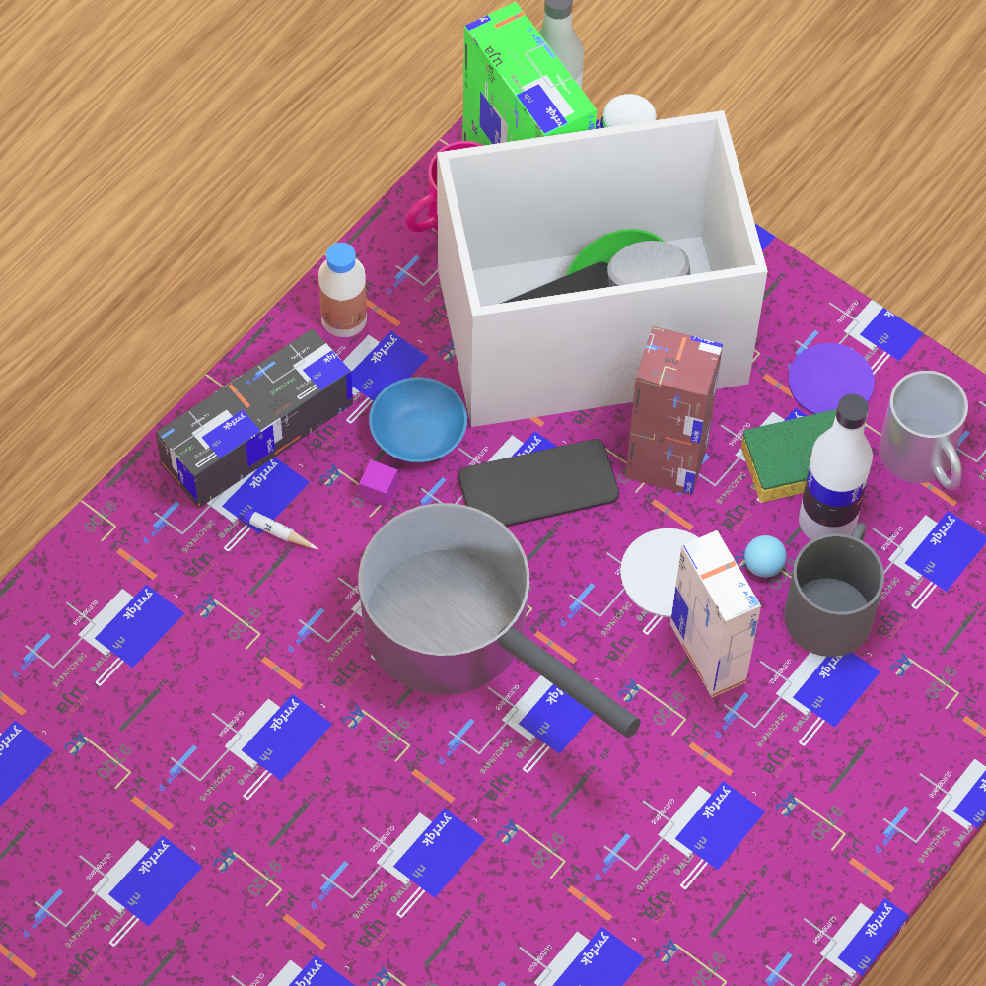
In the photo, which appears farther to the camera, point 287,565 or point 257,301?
point 257,301

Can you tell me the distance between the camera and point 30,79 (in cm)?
432.6

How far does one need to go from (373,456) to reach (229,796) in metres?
0.41

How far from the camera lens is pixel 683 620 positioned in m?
3.10

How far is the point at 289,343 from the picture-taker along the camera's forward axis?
3.23m

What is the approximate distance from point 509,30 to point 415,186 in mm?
240

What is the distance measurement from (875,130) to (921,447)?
4.007ft

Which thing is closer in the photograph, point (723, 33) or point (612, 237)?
point (612, 237)

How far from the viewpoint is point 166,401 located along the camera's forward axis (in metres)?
4.08

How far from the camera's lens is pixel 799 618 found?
3106mm

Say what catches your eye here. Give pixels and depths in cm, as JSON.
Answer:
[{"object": "bowl", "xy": [418, 419], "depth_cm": 326.4}, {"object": "coaster", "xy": [829, 377], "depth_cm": 329.6}]

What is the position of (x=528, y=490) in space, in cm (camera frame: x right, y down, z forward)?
(3.6, -0.3, 322.0)

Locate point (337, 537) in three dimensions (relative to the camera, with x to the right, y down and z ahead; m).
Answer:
(-0.160, 0.046, 3.200)

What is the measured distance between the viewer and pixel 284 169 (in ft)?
13.97

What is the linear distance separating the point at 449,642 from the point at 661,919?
1.183 ft

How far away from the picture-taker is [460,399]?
3248 mm

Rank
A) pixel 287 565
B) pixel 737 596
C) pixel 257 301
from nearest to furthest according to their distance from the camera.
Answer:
pixel 737 596 → pixel 287 565 → pixel 257 301

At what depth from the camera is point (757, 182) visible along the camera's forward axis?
425.9 cm
